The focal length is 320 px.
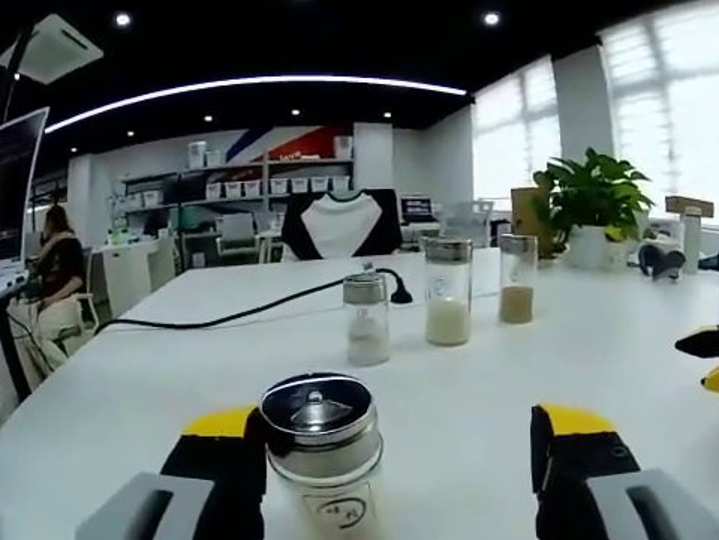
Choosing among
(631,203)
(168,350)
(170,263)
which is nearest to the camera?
(168,350)

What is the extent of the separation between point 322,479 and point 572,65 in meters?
3.428

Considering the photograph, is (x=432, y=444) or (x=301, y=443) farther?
(x=432, y=444)

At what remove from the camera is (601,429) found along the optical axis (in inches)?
2.40

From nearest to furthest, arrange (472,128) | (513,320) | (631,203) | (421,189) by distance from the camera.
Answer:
1. (513,320)
2. (631,203)
3. (472,128)
4. (421,189)

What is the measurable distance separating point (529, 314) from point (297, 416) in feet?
1.310

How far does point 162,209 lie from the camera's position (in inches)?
177.47

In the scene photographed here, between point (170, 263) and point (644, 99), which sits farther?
point (170, 263)

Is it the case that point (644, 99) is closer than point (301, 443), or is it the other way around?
point (301, 443)

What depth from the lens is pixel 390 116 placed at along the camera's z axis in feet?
16.621

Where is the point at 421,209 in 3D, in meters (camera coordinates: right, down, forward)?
(0.670, -0.665, 3.348)

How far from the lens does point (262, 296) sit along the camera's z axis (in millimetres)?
613

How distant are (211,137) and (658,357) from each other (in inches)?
234.45

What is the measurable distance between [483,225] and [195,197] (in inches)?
124.66

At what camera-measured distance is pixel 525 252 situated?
38.2cm

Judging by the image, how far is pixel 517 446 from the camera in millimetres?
172

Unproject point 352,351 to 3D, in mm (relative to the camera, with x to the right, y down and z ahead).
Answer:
(-8, 84, 319)

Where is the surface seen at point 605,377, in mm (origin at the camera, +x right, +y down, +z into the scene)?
(240, 108, 227)

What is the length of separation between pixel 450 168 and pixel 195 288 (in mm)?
4779

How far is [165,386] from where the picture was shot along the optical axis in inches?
10.41

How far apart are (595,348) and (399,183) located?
5.351 m

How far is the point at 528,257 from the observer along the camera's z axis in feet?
1.259

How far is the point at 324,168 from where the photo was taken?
5038mm
